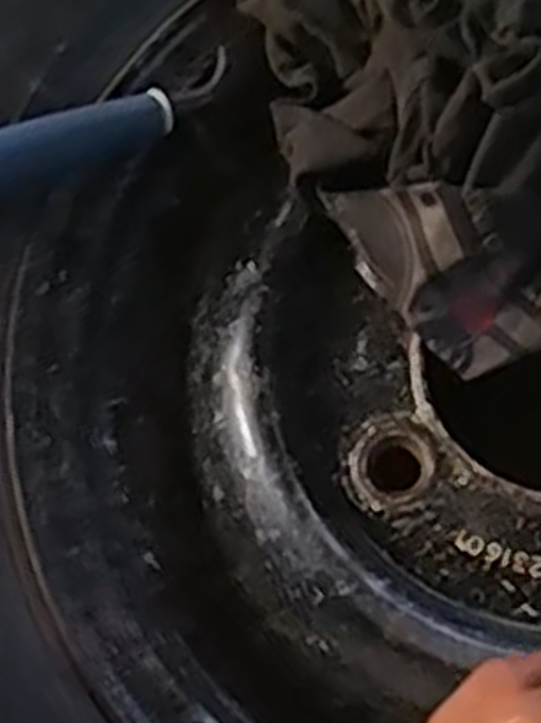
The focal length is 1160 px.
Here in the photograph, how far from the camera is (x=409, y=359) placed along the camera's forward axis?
0.481m

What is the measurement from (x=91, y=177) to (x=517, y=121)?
0.178 meters

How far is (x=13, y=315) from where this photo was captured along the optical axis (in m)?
0.475

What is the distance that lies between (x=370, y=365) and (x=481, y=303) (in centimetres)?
5.4

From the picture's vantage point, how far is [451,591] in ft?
1.486

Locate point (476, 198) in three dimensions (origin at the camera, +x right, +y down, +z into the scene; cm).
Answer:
(7.8, -6.1, 43.1)

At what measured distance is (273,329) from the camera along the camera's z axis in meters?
0.479

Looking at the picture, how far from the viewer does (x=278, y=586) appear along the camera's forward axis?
1.496ft

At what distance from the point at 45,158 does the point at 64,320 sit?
0.066 m

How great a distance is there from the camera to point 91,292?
1.616ft

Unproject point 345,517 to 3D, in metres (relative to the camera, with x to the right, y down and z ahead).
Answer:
(0.031, 0.063, 0.464)

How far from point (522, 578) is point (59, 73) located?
284 millimetres

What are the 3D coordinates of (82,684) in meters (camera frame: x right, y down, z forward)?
(-0.068, 0.118, 0.426)

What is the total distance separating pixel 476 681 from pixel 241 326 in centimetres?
17.7

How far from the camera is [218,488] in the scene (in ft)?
1.556

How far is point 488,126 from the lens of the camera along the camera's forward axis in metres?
0.434

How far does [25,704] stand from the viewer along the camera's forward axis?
0.412m

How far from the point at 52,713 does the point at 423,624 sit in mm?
138
